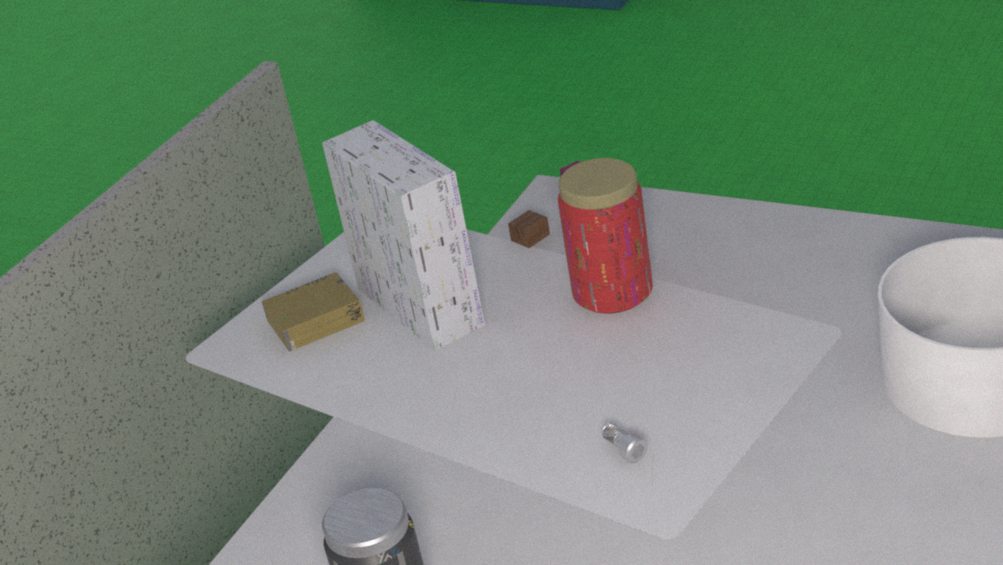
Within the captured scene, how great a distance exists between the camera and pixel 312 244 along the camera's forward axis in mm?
2027

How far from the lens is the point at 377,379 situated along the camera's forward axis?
1.515m

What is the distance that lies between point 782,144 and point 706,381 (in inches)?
82.36

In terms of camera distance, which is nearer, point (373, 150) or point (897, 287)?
point (897, 287)

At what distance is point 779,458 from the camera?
1331 millimetres

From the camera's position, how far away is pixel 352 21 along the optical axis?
4.382m

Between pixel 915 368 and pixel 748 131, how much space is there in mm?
2251

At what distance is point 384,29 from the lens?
169.20 inches

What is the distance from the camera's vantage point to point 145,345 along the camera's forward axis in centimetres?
175.6

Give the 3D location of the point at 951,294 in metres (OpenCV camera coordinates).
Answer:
(0.417, 0.011, 1.427)

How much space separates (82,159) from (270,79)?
2.165 m

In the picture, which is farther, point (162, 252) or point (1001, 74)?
point (1001, 74)

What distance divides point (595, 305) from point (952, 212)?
5.843ft

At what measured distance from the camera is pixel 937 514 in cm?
124.7

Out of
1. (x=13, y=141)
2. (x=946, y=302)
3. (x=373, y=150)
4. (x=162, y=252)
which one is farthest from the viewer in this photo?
(x=13, y=141)

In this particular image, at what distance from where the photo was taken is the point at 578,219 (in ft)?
4.875

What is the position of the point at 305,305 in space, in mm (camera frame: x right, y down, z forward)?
(-203, 24, 1595)

